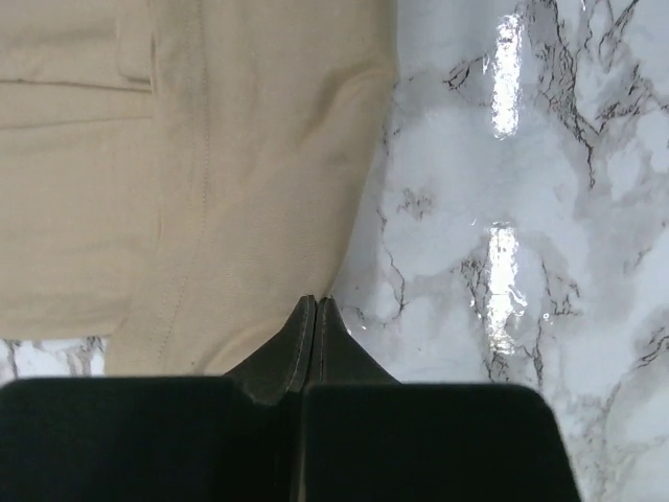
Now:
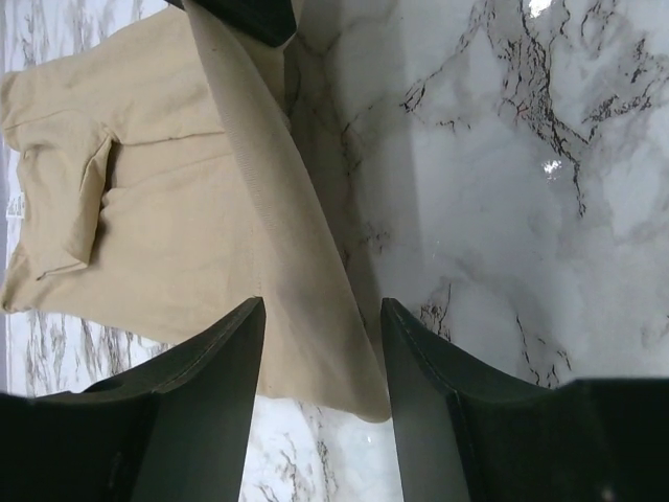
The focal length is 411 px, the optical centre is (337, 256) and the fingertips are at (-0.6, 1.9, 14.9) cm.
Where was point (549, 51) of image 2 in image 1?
[576, 60]
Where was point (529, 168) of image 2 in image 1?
[556, 150]
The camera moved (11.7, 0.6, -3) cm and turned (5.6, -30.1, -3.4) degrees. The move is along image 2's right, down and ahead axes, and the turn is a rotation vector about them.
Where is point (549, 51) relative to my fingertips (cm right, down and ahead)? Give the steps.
Match in image 1: (576, 60)
Lens distortion: small
With the camera's turn undone = (576, 60) rotated by (-5.6, 30.1, 3.4) degrees = (1042, 20)
Disparity in x = 1042 - 549 = 493 px
Pixels from centre = 1042 - 337 = 705 px
Depth = (focal length * move right - pixels from centre * move ahead) / disparity = (411 * 11.7 - 705 * (-3)) / 493 = (4808.7 - (-2115)) / 493 = 6923.7 / 493 = 14.0 cm
Right of the camera = (x - centre x) * depth / focal length = (549 - 337) * 14.0 / 411 = 7.2 cm
Down from the camera = (y - centre y) * depth / focal length = (51 - 256) * 14.0 / 411 = -7.0 cm
Offset = (right, down, depth) - fingertips = (7.2, -7.0, 14.0) - (-0.6, 1.9, 14.9) = (7.8, -8.9, -0.9) cm
Between the fingers? no
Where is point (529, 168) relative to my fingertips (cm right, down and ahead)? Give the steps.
Match in image 1: (556, 150)
Lens distortion: small
With the camera's turn undone = (556, 150) rotated by (-5.6, 30.1, 3.4) degrees = (994, 168)
Disparity in x = 994 - 529 = 465 px
Pixels from centre = 994 - 337 = 657 px
Depth = (focal length * move right - pixels from centre * move ahead) / disparity = (411 * 11.7 - 657 * (-3)) / 465 = (4808.7 - (-1971)) / 465 = 6779.7 / 465 = 14.6 cm
Right of the camera = (x - centre x) * depth / focal length = (529 - 337) * 14.6 / 411 = 6.8 cm
Down from the camera = (y - centre y) * depth / focal length = (168 - 256) * 14.6 / 411 = -3.1 cm
Offset = (right, down, depth) - fingertips = (6.8, -3.1, 14.6) - (-0.6, 1.9, 14.9) = (7.4, -5.0, -0.3) cm
Between the fingers? no
